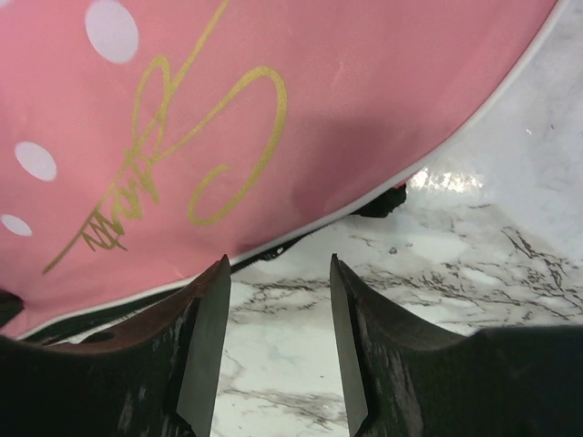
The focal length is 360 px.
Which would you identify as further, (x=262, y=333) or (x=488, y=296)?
(x=262, y=333)

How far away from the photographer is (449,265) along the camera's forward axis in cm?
16.7

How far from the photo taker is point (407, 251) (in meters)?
0.168

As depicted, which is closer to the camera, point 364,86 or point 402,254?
point 364,86

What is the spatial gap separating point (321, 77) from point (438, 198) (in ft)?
0.255

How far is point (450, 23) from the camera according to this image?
0.094 metres

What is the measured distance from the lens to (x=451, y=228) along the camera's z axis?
0.158m

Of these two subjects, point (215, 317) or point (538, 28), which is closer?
point (538, 28)

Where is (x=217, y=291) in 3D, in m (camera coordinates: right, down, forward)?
(-0.026, 0.024, 0.121)

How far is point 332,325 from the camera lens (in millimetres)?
203

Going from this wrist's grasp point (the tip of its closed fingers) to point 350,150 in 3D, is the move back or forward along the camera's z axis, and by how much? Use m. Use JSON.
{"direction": "back", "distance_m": 0.031}

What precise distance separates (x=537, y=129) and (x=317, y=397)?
201 millimetres

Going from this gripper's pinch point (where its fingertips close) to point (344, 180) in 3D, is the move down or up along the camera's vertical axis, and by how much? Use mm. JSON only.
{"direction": "up", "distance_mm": 34}

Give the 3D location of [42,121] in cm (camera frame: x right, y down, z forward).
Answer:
(-9.9, -3.9, 13.9)

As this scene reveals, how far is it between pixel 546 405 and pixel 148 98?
0.132 meters

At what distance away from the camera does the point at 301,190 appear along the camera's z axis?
0.130 meters

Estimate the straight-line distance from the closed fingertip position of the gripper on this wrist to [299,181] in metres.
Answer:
0.041

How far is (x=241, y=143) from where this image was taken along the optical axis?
124mm

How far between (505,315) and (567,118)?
0.097m

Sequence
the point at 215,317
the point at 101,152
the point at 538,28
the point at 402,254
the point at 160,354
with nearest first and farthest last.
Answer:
the point at 160,354
the point at 538,28
the point at 215,317
the point at 101,152
the point at 402,254

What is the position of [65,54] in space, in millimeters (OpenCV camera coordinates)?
(-80, -58, 124)

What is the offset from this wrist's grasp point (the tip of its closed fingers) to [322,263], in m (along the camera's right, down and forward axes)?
(0.021, 0.002, 0.033)

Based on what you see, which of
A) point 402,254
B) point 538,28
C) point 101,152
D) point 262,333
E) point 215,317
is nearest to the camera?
point 538,28

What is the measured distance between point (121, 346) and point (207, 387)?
0.050 m

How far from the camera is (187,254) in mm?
162

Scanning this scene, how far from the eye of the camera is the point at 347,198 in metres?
0.130

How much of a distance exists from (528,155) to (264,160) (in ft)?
0.332
